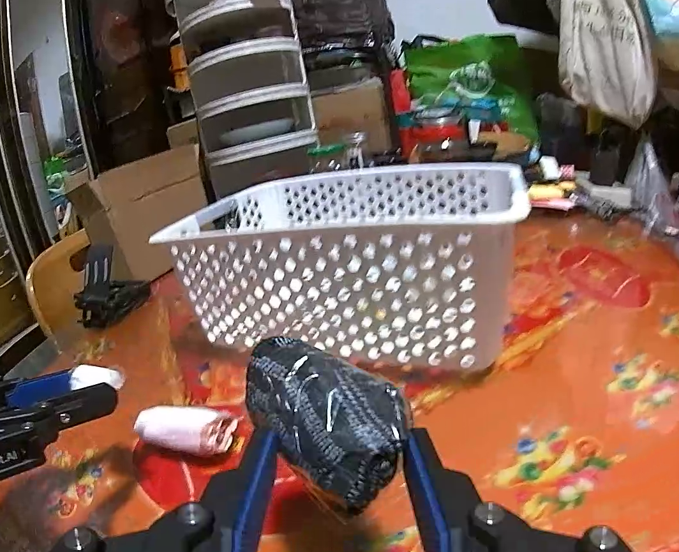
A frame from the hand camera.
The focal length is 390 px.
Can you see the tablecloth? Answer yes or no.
Yes.
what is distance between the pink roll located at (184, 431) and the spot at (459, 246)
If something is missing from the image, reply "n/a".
About 8.1 in.
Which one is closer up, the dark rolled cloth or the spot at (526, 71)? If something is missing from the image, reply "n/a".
The dark rolled cloth.
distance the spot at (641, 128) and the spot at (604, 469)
About 37.6 in.
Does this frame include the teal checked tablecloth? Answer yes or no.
No.
